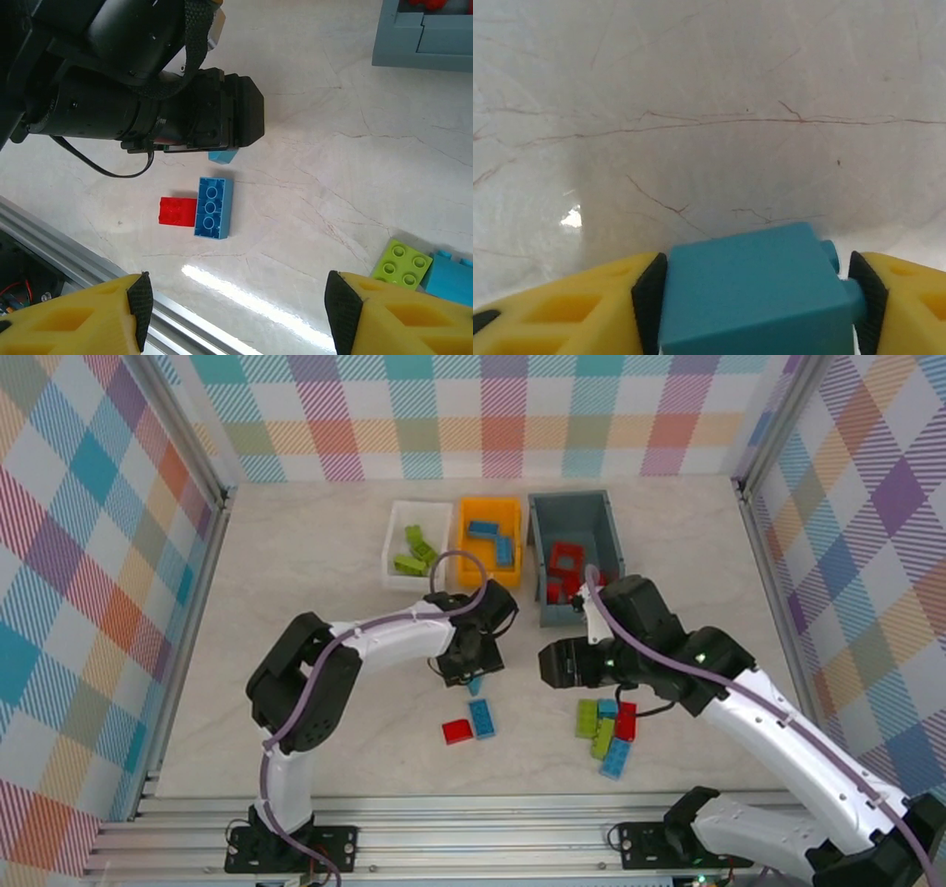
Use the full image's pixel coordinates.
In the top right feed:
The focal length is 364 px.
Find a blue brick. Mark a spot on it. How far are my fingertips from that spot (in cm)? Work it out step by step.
Where the fingertips would meet: pixel (758, 271), depth ~ 9.3 cm
Blue brick: pixel (743, 314), depth ~ 6.9 cm
Ahead = object depth - fingertip depth = 6.9 - 9.3 = -2.4 cm
Right of the fingertips ~ -0.3 cm
Down from the fingertips ~ -0.1 cm
Distance = sqrt(ahead**2 + right**2 + down**2) = sqrt((-2.4)**2 + (-0.3)**2 + (-0.1)**2) = 2.4 cm
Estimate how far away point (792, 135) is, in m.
0.09
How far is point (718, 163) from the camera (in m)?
0.09
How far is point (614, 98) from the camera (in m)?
0.08
